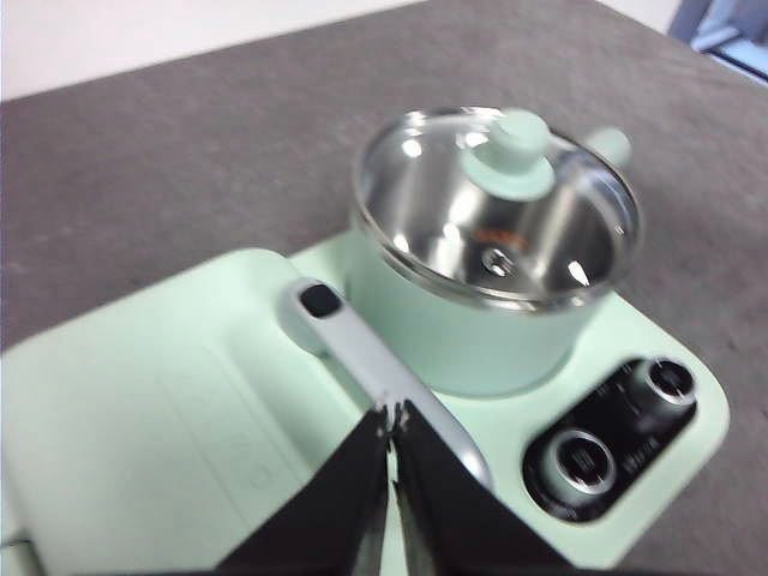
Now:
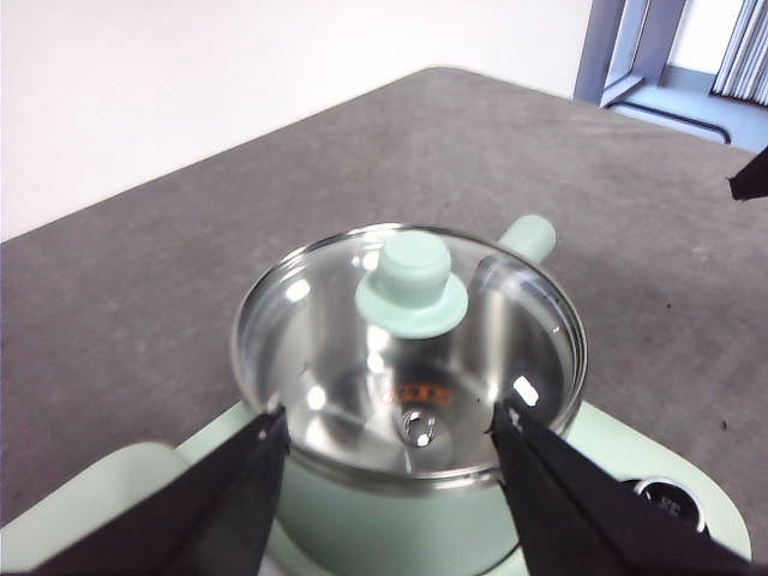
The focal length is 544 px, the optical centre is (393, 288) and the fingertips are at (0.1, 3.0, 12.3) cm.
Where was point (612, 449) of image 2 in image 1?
[634, 334]
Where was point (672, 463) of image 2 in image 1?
[682, 354]
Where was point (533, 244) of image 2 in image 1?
[612, 152]
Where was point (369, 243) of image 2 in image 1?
[474, 122]
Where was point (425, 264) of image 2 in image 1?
[530, 139]
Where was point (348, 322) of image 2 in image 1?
[440, 192]
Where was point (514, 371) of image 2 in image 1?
[566, 257]
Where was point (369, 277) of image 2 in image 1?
[473, 148]
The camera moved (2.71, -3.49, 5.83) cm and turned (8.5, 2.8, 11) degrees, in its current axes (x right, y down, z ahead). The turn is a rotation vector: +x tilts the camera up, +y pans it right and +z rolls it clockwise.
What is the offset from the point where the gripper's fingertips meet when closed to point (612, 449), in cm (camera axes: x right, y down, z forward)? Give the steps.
Match in image 1: (634, 334)
Lens distortion: small
Corrected for the turn = (634, 334) rotated by (-8.5, -2.8, -11) degrees = (619, 370)
Parallax in y = 370 − 449 = -79 px
Pixels from centre = 370 − 288 = 82 px
Depth = (focal length × move down − pixels from centre × move ahead) / parallax = (544 × (-3.49) − 82 × 5.83) / (-79) = (-1898.56 − 478.06) / (-79) = -2376.62 / (-79) = 30.1 cm
Right of the camera = (x − centre x) × depth / focal length = (612 − 393) × 30.1 / 544 = 12.1 cm
Down from the camera = (y − centre y) × depth / focal length = (449 − 288) × 30.1 / 544 = 8.9 cm
From the fingertips = (right, down, depth) − fingertips = (12.1, 8.9, 30.1) − (0.1, 3.0, 12.3) = (12.0, 5.9, 17.8) cm
Would the fingertips close on that exact spot? no
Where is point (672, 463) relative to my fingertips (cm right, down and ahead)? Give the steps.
Match in image 1: (682, 354)
Lens distortion: small
Corrected for the turn = (682, 354) rotated by (-8.5, -2.8, -11) degrees = (669, 380)
Parallax in y = 380 − 463 = -83 px
Pixels from centre = 380 − 288 = 92 px
Depth = (focal length × move down − pixels from centre × move ahead) / parallax = (544 × (-3.49) − 92 × 5.83) / (-83) = (-1898.56 − 536.36) / (-83) = -2434.92 / (-83) = 29.3 cm
Right of the camera = (x − centre x) × depth / focal length = (672 − 393) × 29.3 / 544 = 15.0 cm
Down from the camera = (y − centre y) × depth / focal length = (463 − 288) × 29.3 / 544 = 9.4 cm
From the fingertips = (right, down, depth) − fingertips = (15.0, 9.4, 29.3) − (0.1, 3.0, 12.3) = (14.9, 6.4, 17.0) cm
Would the fingertips close on that exact spot? no
